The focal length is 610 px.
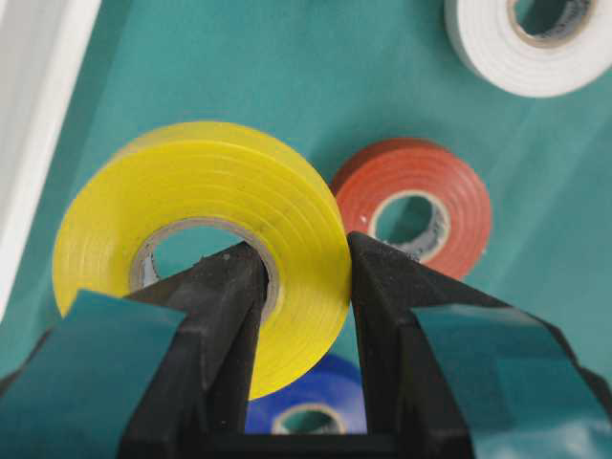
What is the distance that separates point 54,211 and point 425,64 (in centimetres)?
17.7

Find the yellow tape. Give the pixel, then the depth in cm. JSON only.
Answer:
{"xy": [211, 201], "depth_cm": 13.3}

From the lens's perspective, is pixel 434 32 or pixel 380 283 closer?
pixel 380 283

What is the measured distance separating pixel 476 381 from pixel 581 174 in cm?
24.8

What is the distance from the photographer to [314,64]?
259 mm

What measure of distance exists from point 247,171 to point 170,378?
6.3 centimetres

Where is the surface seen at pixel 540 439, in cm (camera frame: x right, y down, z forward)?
(2.6, 2.3, 6.5)

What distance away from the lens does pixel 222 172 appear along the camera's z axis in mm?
130

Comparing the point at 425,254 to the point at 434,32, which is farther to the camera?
the point at 425,254

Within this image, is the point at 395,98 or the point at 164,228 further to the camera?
the point at 395,98

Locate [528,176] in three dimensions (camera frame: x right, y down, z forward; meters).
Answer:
(0.110, -0.023, 0.288)

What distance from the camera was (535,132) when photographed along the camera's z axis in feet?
0.917

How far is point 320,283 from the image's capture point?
0.142 meters

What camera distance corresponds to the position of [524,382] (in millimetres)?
72

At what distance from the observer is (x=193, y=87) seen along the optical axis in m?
0.258

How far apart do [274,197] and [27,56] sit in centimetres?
17.4

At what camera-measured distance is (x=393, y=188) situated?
0.867 ft

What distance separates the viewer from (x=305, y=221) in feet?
0.443
